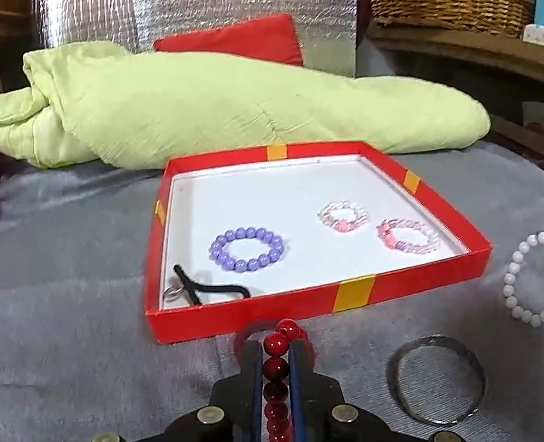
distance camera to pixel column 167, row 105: 40.7 cm
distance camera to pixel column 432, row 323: 20.6 cm
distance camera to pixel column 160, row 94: 40.3 cm
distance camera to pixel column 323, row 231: 30.0 cm
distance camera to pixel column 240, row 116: 43.5 cm
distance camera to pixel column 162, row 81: 40.6 cm
